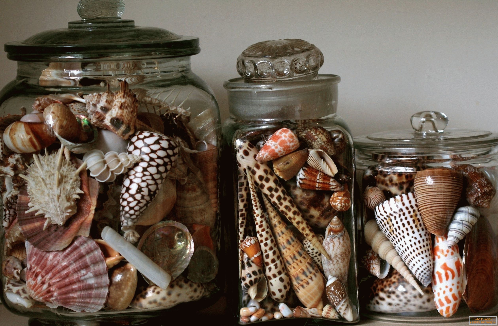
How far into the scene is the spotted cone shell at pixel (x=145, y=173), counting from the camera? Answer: 0.569 m.
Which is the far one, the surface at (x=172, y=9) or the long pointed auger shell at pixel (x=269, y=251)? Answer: The surface at (x=172, y=9).
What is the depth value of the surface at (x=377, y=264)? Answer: 0.659 m.
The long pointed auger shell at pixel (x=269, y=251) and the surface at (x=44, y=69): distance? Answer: 0.251 m.
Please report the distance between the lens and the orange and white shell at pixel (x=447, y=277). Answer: 0.629 m.
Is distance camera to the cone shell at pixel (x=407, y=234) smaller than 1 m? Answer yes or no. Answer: Yes.
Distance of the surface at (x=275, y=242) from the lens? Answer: 0.626 m.
